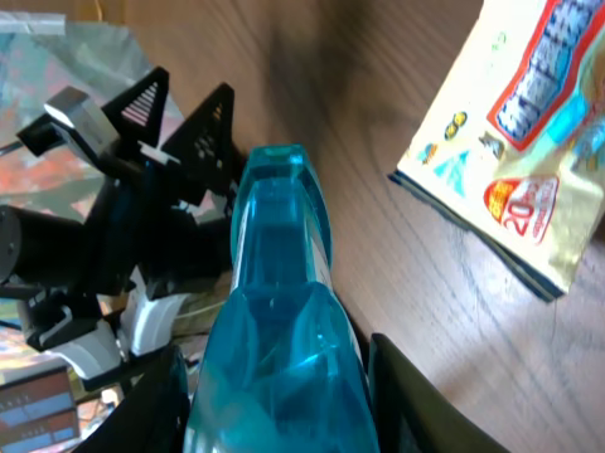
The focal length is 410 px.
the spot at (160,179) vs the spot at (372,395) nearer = spot at (372,395)
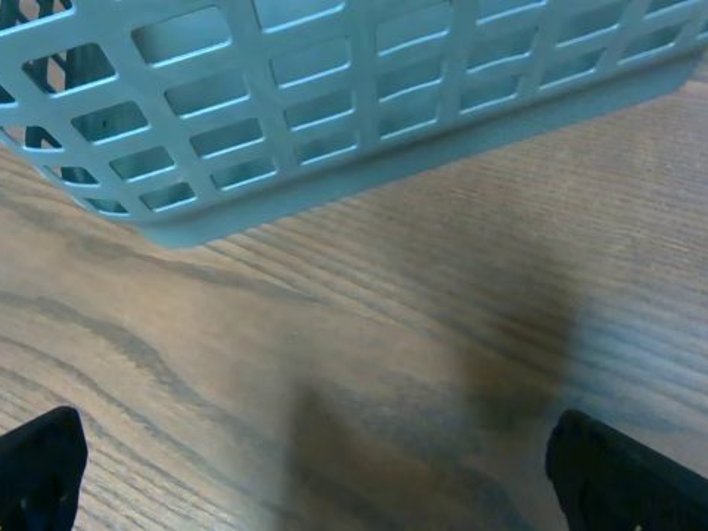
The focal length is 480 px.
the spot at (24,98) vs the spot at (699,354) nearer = spot at (24,98)
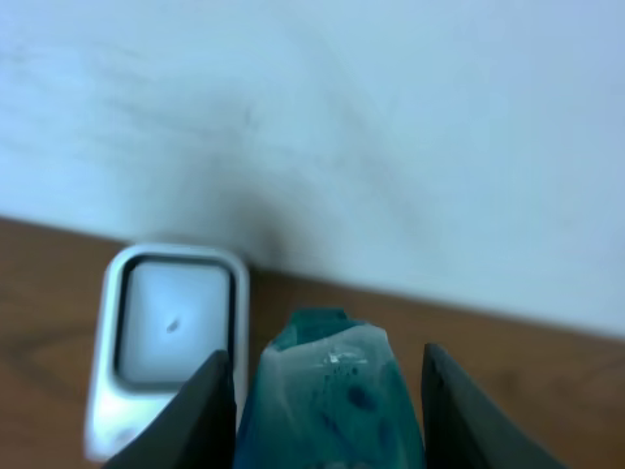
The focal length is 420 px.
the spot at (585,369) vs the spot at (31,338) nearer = spot at (31,338)
